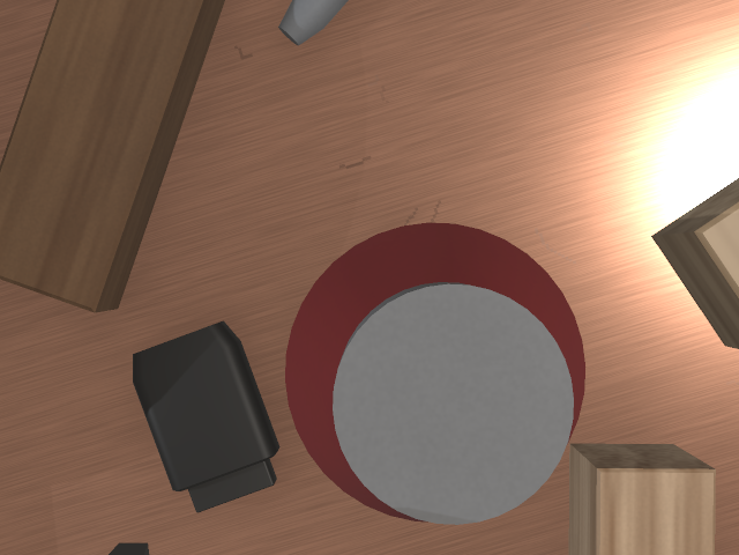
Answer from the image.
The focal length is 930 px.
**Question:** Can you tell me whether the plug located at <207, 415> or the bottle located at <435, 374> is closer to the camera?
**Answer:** the bottle

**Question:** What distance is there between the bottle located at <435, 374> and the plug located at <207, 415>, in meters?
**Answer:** roughly 0.110 metres

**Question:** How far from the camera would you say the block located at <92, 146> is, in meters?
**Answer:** roughly 0.204 metres

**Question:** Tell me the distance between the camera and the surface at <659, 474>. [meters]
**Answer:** roughly 0.197 metres

